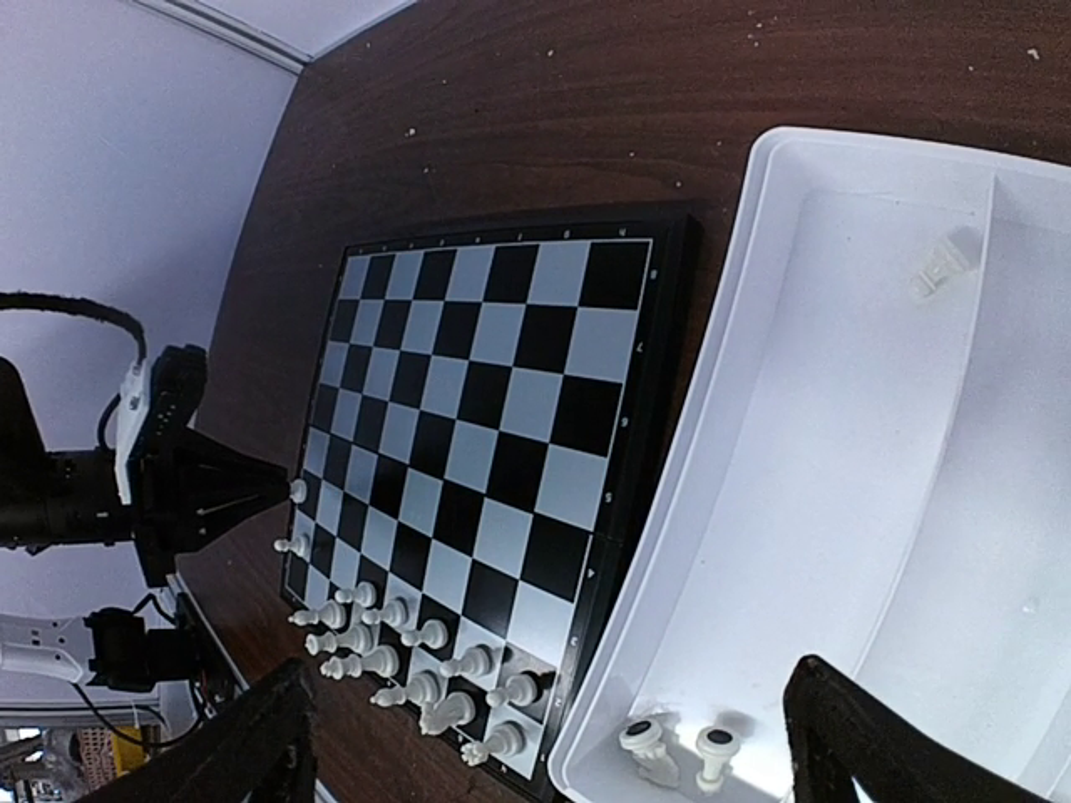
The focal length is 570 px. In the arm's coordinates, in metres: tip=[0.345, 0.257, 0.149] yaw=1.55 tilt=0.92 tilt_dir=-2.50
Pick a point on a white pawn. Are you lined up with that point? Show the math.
White pawn: at (504, 743)
Going straight down, the gripper lands at: (774, 610)
Offset right in the image ≈ -0.120 m
Offset up in the image ≈ -0.068 m
Image right, in the arm's axes = (cos(yaw), sin(yaw)) = (cos(1.55), sin(1.55)) = (0.021, 1.000)
Image up, in the arm's axes = (-sin(yaw), cos(yaw)) = (-1.000, 0.021)
Move = offset right × image right + offset up × image up = -0.120 × (0.021, 1.000) + (-0.068) × (-1.000, 0.021) = (0.065, -0.121) m
New position = tip + move = (0.345, 0.257) + (0.065, -0.121) = (0.410, 0.136) m
Length of the move = √(0.065² + (-0.121)²) = 0.137 m
Lined up (within 0.02 m)? 0.137 ≥ 0.02, so no
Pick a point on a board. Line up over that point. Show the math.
Board: at (486, 435)
Going straight down, the gripper lands at: (774, 610)
Offset right in the image ≈ -0.132 m
Offset up in the image ≈ 0.083 m
Image right, in the arm's axes = (cos(yaw), sin(yaw)) = (cos(1.55), sin(1.55)) = (0.021, 1.000)
Image up, in the arm's axes = (-sin(yaw), cos(yaw)) = (-1.000, 0.021)
Move = offset right × image right + offset up × image up = -0.132 × (0.021, 1.000) + 0.083 × (-1.000, 0.021) = (-0.086, -0.130) m
New position = tip + move = (0.345, 0.257) + (-0.086, -0.130) = (0.259, 0.127) m
Length of the move = √((-0.086)² + (-0.130)²) = 0.156 m
Lined up already (within 0.02 m)? 0.156 ≥ 0.02, so no
